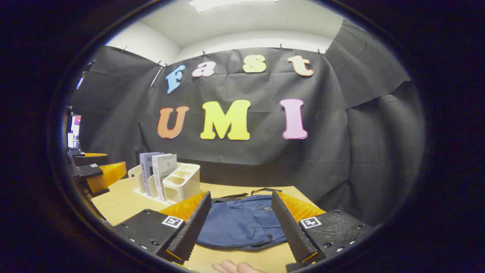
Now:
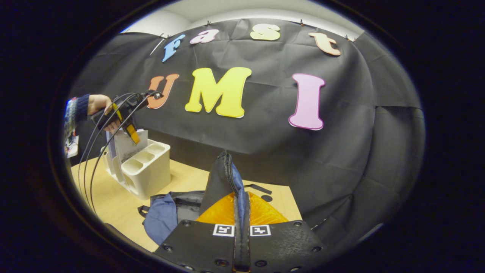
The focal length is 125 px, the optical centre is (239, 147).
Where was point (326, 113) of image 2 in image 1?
[308, 124]
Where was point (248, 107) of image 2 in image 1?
[252, 131]
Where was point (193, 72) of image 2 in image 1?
[203, 106]
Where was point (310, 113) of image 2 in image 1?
[296, 128]
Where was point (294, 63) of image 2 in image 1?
[279, 90]
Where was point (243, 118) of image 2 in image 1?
[250, 139]
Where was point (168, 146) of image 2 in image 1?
[198, 165]
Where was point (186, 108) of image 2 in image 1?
[201, 136]
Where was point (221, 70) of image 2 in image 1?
[227, 103]
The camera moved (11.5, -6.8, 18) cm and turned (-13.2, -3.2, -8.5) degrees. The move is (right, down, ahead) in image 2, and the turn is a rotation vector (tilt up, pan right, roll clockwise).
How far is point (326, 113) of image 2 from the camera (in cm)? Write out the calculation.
Same point in image 1: (308, 124)
Lens distortion: too large to triangulate
Depth ~ 43.1 cm
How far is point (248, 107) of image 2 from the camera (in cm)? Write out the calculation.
Same point in image 1: (252, 131)
Lens distortion: too large to triangulate
Depth ~ 54.7 cm
